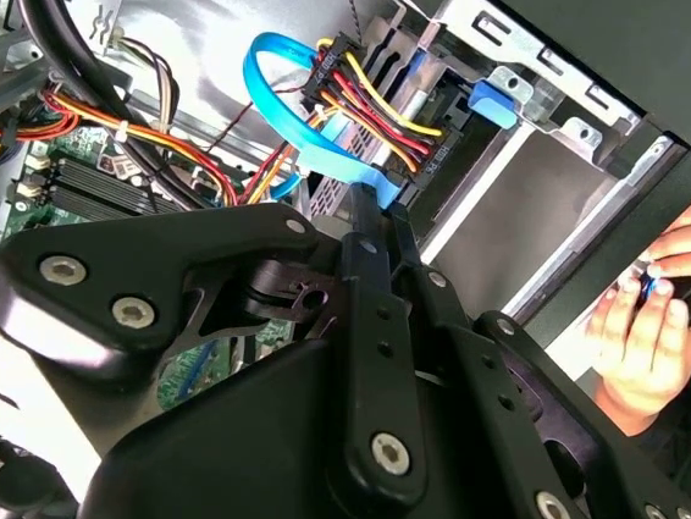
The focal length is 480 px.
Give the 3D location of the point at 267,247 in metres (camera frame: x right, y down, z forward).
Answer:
(-0.016, -0.003, 0.102)

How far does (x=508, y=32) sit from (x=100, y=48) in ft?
0.63

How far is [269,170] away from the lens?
0.863 ft

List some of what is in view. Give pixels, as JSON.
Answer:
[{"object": "blue data cable", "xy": [302, 130]}]

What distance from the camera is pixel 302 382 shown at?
0.260 ft

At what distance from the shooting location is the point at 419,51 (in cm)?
19.9

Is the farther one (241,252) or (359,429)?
(241,252)

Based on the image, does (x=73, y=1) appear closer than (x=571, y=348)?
Yes

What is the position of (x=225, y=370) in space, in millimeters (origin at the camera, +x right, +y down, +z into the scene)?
(-85, 78, 339)

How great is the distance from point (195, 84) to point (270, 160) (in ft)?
0.28

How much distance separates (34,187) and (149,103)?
87 millimetres

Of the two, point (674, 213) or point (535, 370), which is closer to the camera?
point (535, 370)

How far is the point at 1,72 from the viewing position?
21.4 cm

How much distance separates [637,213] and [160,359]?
177mm

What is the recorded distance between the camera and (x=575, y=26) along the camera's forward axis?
0.14 meters

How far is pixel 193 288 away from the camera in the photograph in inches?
3.60

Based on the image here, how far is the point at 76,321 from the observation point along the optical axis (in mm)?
64

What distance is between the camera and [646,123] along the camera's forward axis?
0.17m
